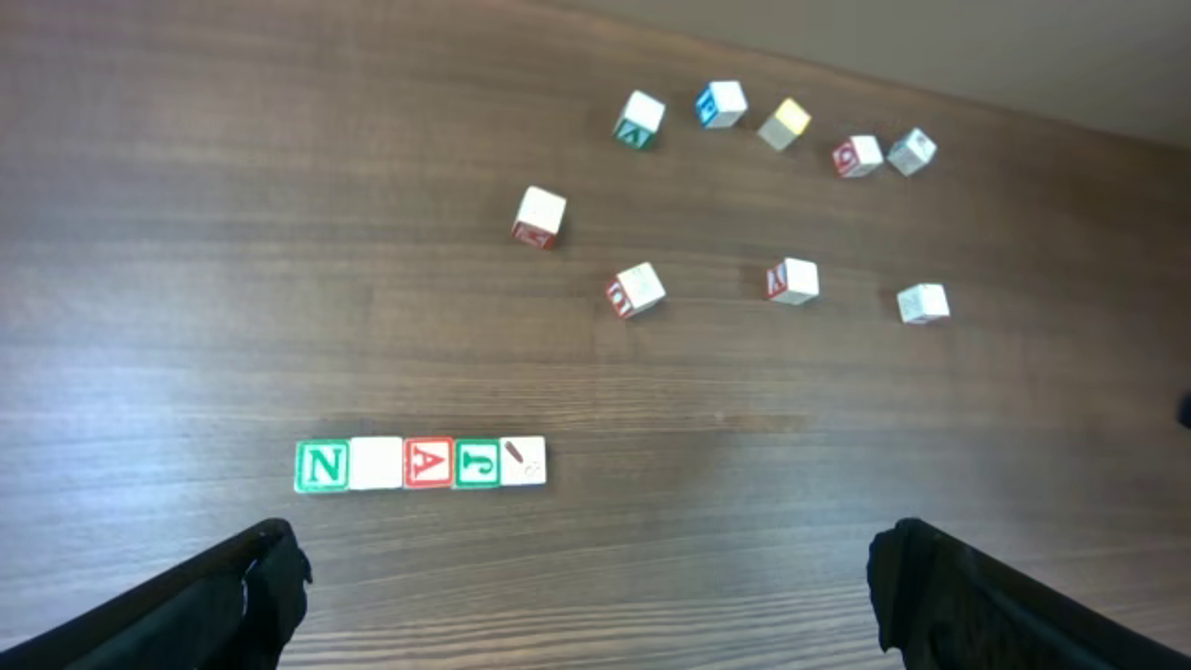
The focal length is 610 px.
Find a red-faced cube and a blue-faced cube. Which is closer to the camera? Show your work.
Red-faced cube: at (540, 214), depth ≈ 44.2 cm
Blue-faced cube: at (639, 123), depth ≈ 49.5 cm
Comparison: 44.2 < 49.5
Answer: red-faced cube
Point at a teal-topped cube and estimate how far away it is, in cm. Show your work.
Location: (477, 449)
Endpoints: (477, 438), (477, 488)
Size in pixels = 488 - 438 = 50 px
Physical size ≈ 3.1 cm
Depth = focal length · physical size / size in pixels = 610 · 3.1 / 50 = 37.8 cm
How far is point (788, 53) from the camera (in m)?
0.613
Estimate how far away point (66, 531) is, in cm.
32.9
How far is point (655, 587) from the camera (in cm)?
42.8
